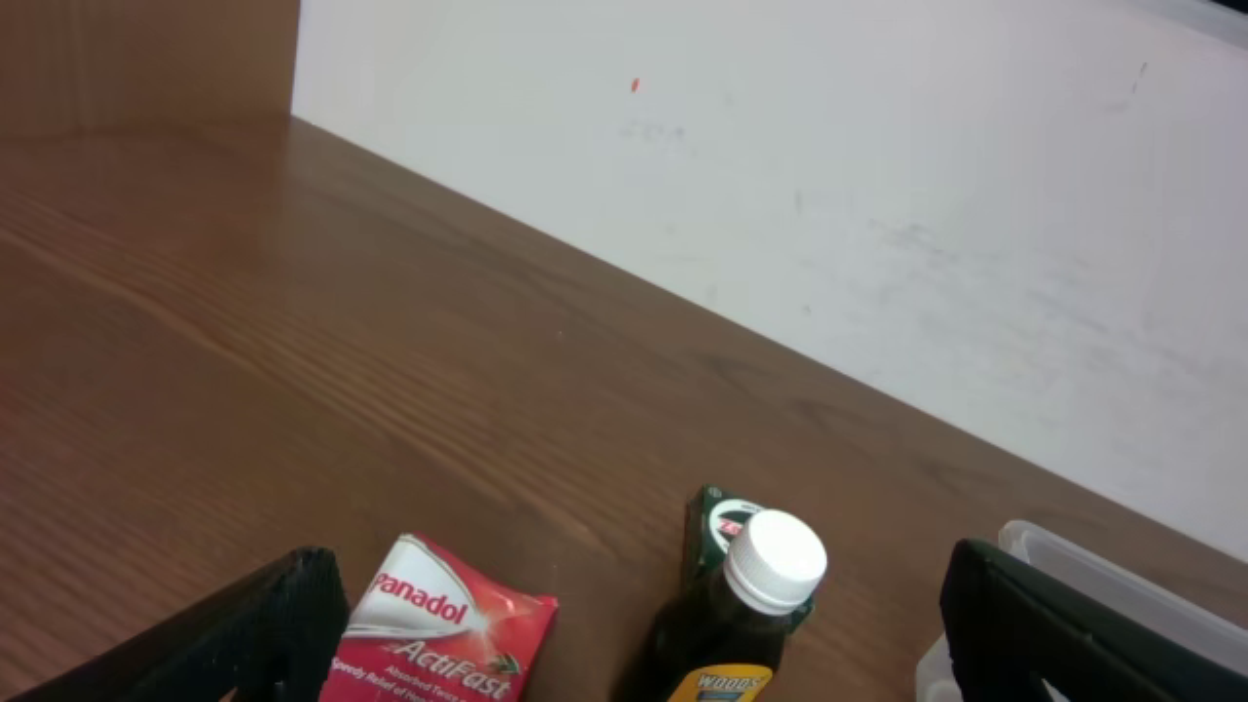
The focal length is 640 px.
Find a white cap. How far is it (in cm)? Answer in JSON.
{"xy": [777, 556], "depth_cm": 20.4}
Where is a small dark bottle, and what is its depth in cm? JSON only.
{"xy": [712, 650], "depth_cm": 21.6}
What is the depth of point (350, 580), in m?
0.265
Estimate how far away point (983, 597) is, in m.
0.085
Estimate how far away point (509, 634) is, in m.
0.231
